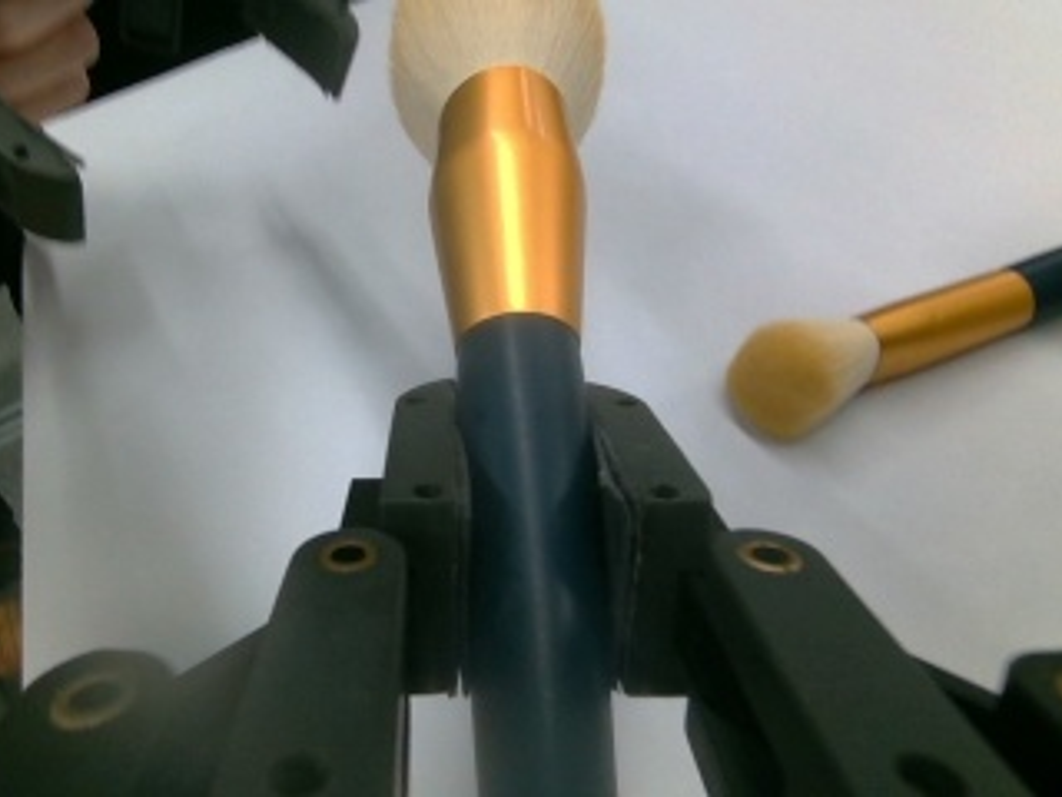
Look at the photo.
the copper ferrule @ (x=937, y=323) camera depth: 18.5 cm.
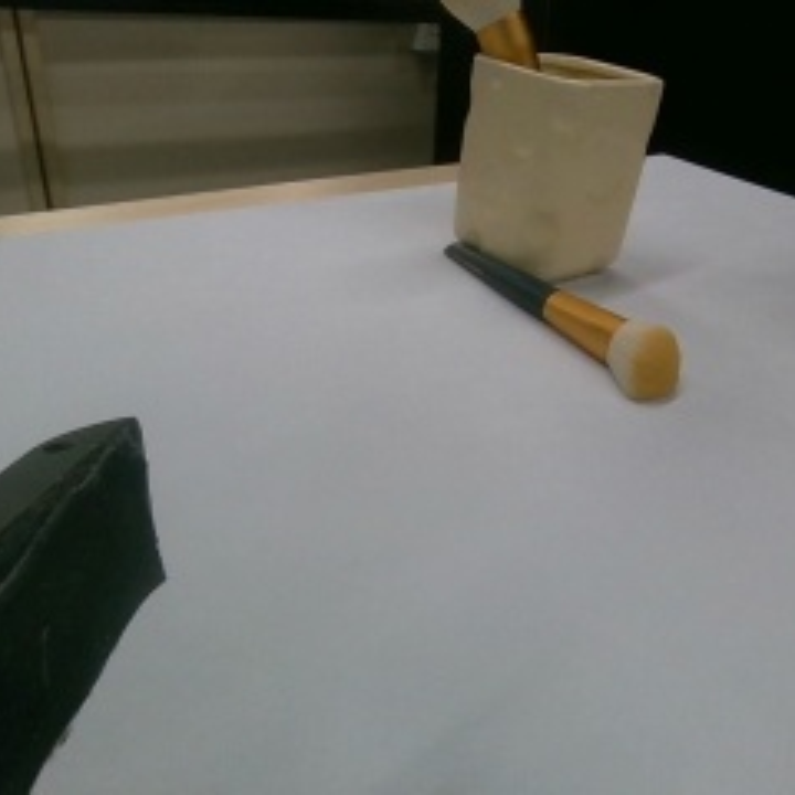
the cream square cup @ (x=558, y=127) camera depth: 35.3 cm.
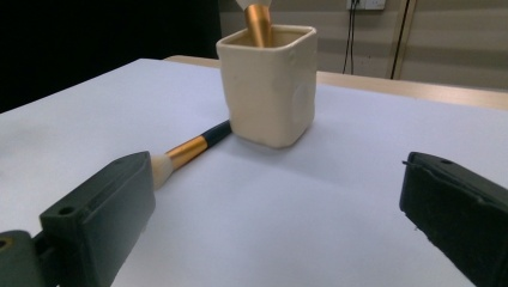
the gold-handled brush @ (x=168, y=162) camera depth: 25.3 cm.
